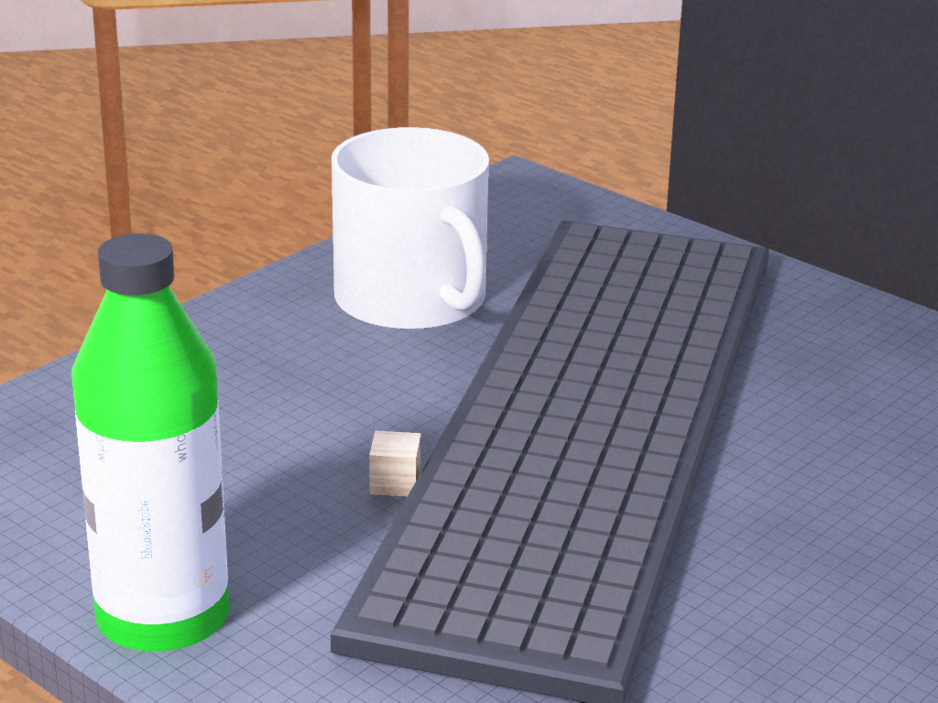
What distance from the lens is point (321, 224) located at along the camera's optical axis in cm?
290.8

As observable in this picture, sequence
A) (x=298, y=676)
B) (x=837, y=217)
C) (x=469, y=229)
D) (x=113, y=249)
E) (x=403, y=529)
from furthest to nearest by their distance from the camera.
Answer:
(x=837, y=217) → (x=469, y=229) → (x=403, y=529) → (x=298, y=676) → (x=113, y=249)

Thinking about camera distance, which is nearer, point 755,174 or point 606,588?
point 606,588

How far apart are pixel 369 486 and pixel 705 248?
306mm

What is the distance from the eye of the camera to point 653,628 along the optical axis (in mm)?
868

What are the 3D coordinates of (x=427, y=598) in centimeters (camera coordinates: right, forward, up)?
(-1.8, 85.7, -10.9)

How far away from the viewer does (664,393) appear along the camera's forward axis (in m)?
1.020

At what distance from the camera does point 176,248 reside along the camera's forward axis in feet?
9.286

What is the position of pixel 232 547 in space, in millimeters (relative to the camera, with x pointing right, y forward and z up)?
(-112, 917, -93)

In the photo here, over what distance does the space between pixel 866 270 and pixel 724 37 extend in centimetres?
20.0

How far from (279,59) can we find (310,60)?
55 millimetres

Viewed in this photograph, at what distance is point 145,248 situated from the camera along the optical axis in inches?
30.91

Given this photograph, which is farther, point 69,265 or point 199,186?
point 199,186

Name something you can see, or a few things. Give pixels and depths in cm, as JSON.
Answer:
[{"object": "mug", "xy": [409, 232], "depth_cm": 107.7}, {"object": "bottle", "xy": [150, 457], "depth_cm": 79.8}]

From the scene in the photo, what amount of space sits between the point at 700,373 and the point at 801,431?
62 millimetres

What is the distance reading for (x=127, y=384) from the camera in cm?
78.5

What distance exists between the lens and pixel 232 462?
98.1 centimetres

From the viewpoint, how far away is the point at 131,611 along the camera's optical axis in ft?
2.751
